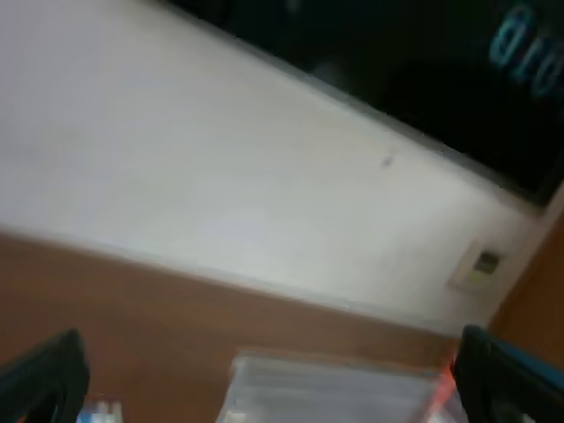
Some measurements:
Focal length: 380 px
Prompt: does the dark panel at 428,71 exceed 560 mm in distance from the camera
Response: yes

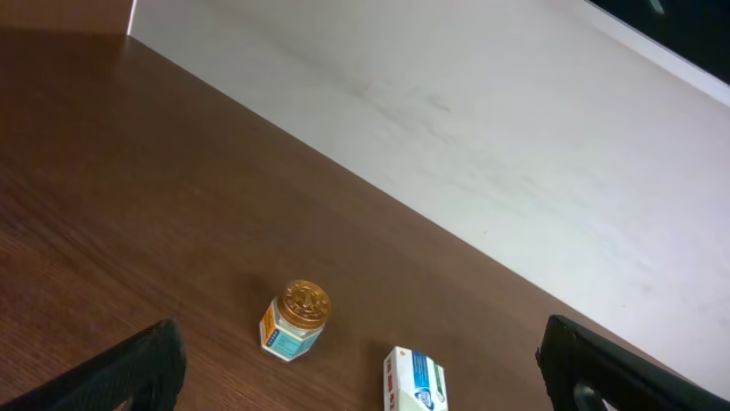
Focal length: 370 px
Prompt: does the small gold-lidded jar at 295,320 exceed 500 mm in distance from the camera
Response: no

